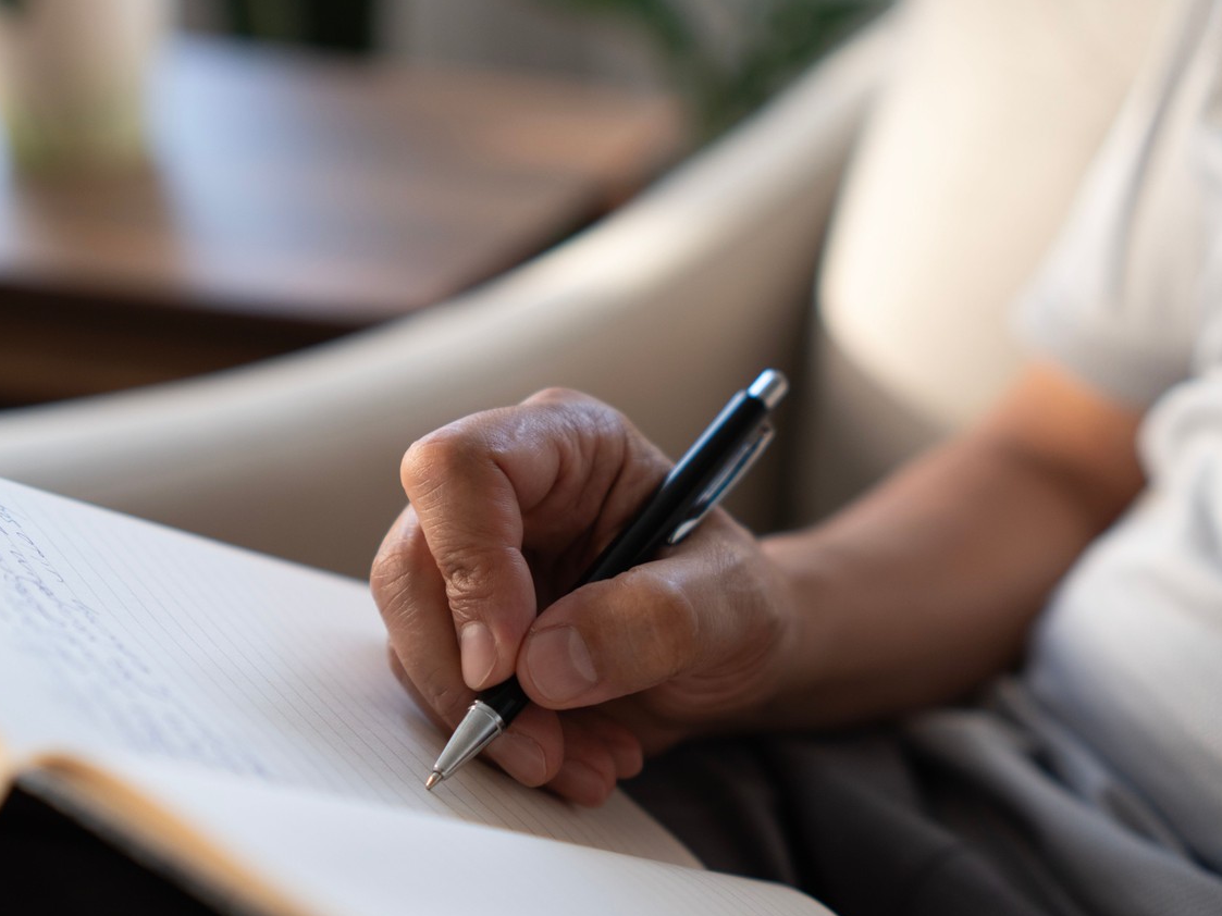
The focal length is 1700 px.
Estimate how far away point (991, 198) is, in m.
0.581
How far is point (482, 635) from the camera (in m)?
0.365
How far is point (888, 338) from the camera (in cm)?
60.5
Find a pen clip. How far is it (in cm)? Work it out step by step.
Pixel: (723, 482)
Endpoints: (667, 545), (773, 423)
Apparent span = √((773 - 667)² + (545 - 423)²) = 162 px
True span ≈ 3.9 cm
Depth = focal length · true span / apparent span = 1700 · 3.9 / 162 = 40.9 cm
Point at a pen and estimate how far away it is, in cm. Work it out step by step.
Pixel: (643, 541)
Endpoints: (427, 787), (786, 378)
Apparent span = √((786 - 427)² + (787 - 378)²) = 544 px
True span ≈ 12.9 cm
Depth = focal length · true span / apparent span = 1700 · 12.9 / 544 = 40.3 cm
